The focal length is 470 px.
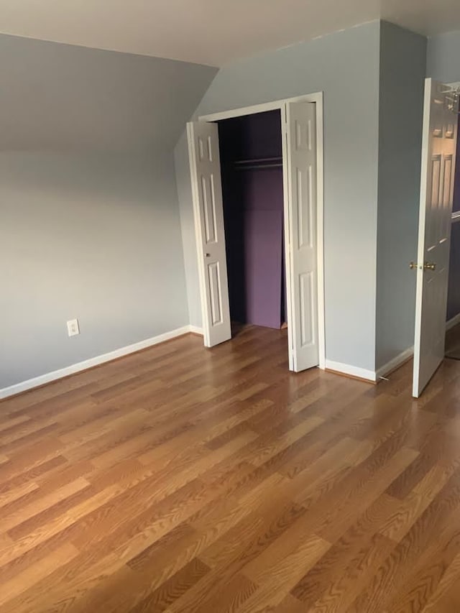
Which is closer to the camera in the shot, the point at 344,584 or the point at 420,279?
the point at 344,584

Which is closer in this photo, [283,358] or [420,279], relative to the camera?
[420,279]

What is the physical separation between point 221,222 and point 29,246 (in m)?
1.61

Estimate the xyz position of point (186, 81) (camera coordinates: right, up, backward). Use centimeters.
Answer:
(-33, 171, -359)

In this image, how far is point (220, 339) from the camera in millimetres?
4387

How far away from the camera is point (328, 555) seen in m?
1.90

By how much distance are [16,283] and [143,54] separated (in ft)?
5.98

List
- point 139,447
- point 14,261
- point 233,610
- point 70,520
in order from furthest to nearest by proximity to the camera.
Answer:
point 14,261 → point 139,447 → point 70,520 → point 233,610

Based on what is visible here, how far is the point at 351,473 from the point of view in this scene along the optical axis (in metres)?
2.38

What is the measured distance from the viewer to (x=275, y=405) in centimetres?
313

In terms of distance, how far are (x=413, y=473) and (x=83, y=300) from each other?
2.75 m

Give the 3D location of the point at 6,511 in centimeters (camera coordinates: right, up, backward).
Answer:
(-108, -99, -228)

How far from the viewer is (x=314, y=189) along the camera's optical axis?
130 inches

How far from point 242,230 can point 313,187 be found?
61.2 inches

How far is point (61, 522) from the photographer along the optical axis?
218 cm

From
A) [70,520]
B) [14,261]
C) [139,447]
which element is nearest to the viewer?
[70,520]

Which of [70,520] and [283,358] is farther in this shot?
[283,358]

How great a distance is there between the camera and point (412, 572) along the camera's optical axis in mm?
1796

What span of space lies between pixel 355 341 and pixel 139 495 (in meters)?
1.86

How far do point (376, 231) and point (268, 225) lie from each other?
1618 millimetres

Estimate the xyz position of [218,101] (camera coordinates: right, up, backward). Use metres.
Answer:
(-0.09, 1.64, -3.77)

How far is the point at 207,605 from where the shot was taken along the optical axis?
5.63 ft

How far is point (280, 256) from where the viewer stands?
455cm
